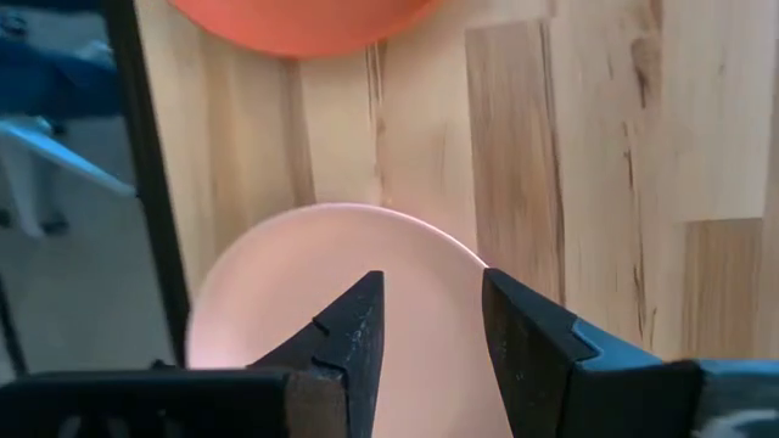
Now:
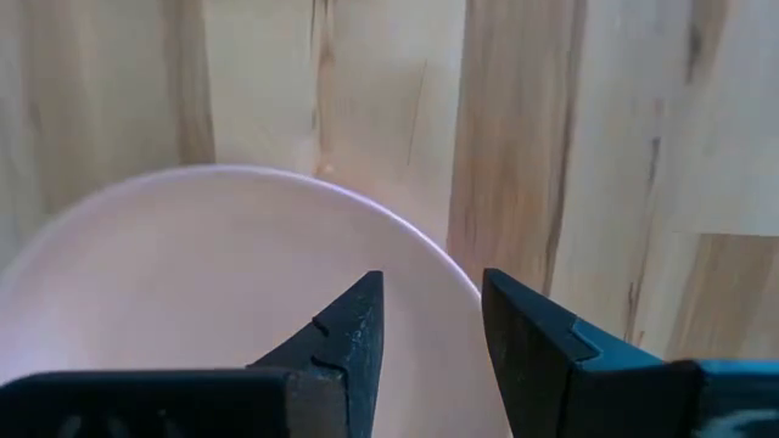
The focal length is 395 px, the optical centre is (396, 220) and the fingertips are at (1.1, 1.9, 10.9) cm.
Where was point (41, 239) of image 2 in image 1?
[214, 271]
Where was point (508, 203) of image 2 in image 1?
[519, 213]
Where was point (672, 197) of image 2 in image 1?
[653, 195]
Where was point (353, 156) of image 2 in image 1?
[405, 190]
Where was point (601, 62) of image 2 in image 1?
[572, 105]
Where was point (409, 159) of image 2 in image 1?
[442, 188]
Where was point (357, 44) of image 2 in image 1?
[400, 117]
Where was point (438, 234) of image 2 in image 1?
[470, 240]
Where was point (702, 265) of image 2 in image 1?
[695, 248]
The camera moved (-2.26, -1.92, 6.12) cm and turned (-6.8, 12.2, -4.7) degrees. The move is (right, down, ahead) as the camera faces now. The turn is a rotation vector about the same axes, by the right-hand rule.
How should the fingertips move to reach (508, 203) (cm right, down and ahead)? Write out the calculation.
Same point in image 1: (519, 213)
Lens distortion: small
Without the rotation = (519, 213) rotated by (6.8, -12.2, 4.7) degrees = (434, 173)
Disparity in x = 434 - 508 = -74 px
Pixels from centre = 434 - 396 = 38 px
Depth = (focal length * move right - pixels from centre * move ahead) / disparity = (395 * (-2.26) - 38 * 6.12) / (-74) = (-892.7 - 232.56) / (-74) = -1125.26 / (-74) = 15.2 cm
Right of the camera = (x - centre x) * depth / focal length = (508 - 396) * 15.2 / 395 = 4.3 cm
Down from the camera = (y - centre y) * depth / focal length = (203 - 220) * 15.2 / 395 = -0.7 cm
Offset = (right, down, depth) - fingertips = (4.3, -0.7, 15.2) - (1.1, 1.9, 10.9) = (3.2, -2.6, 4.3) cm
Between the fingers? no
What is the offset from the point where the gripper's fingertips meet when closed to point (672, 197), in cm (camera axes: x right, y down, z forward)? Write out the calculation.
Same point in image 1: (653, 195)
Lens distortion: small
Without the rotation = (653, 195) rotated by (6.8, -12.2, 4.7) degrees = (551, 168)
Disparity in x = 551 - 672 = -121 px
Pixels from centre = 551 - 396 = 155 px
Depth = (focal length * move right - pixels from centre * move ahead) / disparity = (395 * (-2.26) - 155 * 6.12) / (-121) = (-892.7 - 948.6) / (-121) = -1841.3 / (-121) = 15.2 cm
Right of the camera = (x - centre x) * depth / focal length = (672 - 396) * 15.2 / 395 = 10.6 cm
Down from the camera = (y - centre y) * depth / focal length = (197 - 220) * 15.2 / 395 = -0.9 cm
Offset = (right, down, depth) - fingertips = (10.6, -0.9, 15.2) - (1.1, 1.9, 10.9) = (9.5, -2.8, 4.3) cm
Between the fingers? no
